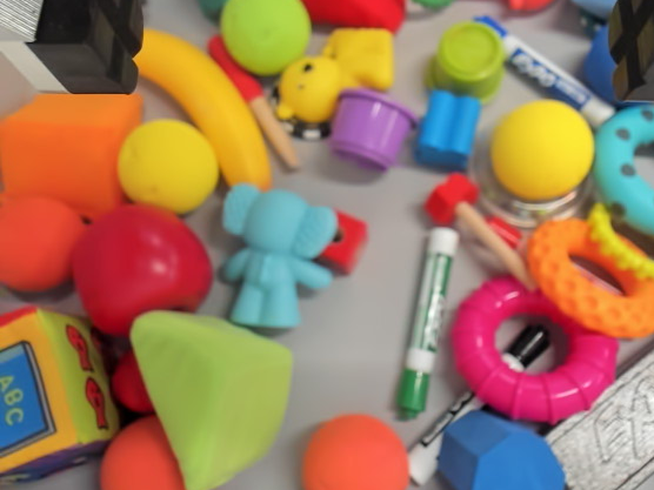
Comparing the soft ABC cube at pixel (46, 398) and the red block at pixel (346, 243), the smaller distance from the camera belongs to the soft ABC cube.
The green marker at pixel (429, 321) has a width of 0.7 inches.
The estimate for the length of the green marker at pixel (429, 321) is 4.9 inches.
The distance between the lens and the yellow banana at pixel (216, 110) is 15.8 inches.
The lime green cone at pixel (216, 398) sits 11.9 inches from the camera.
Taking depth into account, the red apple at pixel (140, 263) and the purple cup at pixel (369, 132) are 6.4 inches apart.
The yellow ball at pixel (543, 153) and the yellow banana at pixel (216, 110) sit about 8.4 inches from each other.
